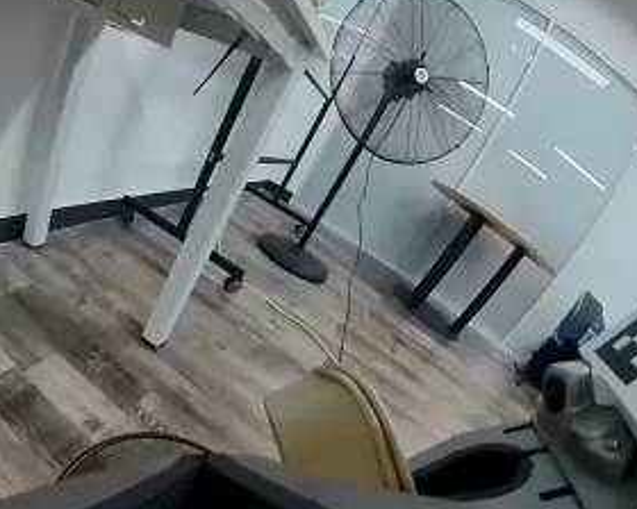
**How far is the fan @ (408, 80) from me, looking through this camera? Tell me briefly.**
Roughly 5.1ft from the viewpoint.

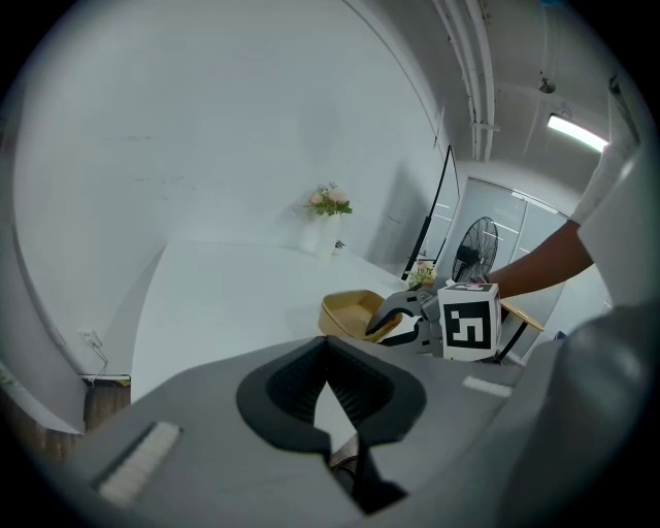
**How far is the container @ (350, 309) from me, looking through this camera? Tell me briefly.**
Roughly 1.1ft from the viewpoint.

